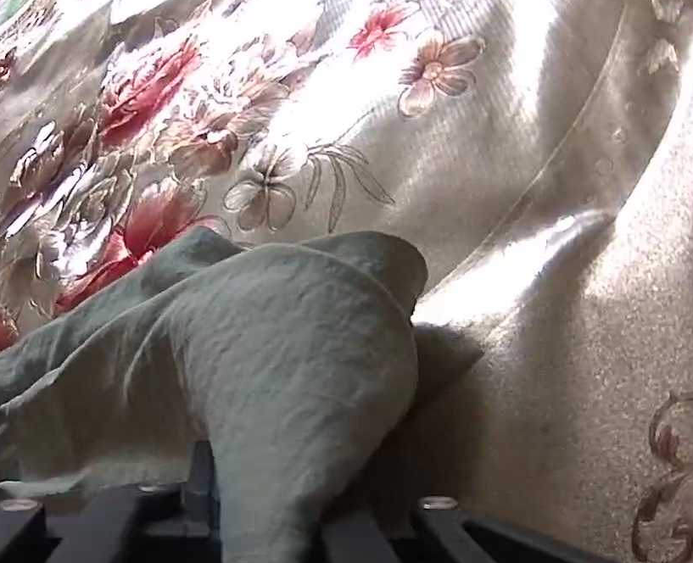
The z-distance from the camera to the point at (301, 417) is 0.105 meters.
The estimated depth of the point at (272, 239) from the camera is 0.247 meters.
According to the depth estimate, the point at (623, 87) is 0.184 meters from the camera.
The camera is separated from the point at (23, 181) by 0.432 meters.
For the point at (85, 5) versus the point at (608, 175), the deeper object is the point at (85, 5).
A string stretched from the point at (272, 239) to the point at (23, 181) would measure 0.289 meters.
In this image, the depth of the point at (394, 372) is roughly 0.116 meters.
